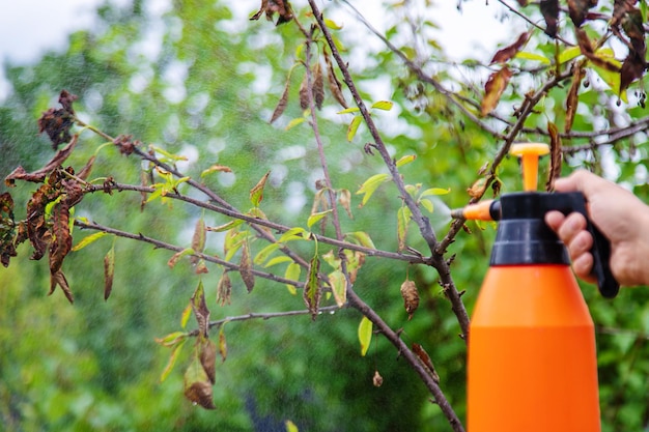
Prompt: Estimate the true distance between the green leaf seen at (313, 288) and the withered leaf seen at (44, 170). Report lengths in centimeters. Roughly is fine.
Response: Looks like 30 centimetres.

Prompt: If you stretched a string from the spot at (495, 336) straight to the black pump handle seen at (598, 242), how long would it be? Report lengths in centimeters. Roughly is fine.
Response: They're about 12 centimetres apart.

Prompt: Which of these two is further from the camera: the withered leaf seen at (44, 170), the black pump handle seen at (598, 242)?
Response: The farther one is the withered leaf.

Prompt: Which is nearest the camera out of the spot at (611, 218) and the spot at (50, 188)?
Response: Looks like the spot at (611, 218).

Prompt: Tell me the distance from the viewpoint to the green leaf seen at (313, 288). Report lengths in centimeters. Roughly is fine.
Response: Around 126 centimetres.

Prompt: Is the spot at (499, 257) nearer than 200 centimetres to the camera or not?
Response: Yep.

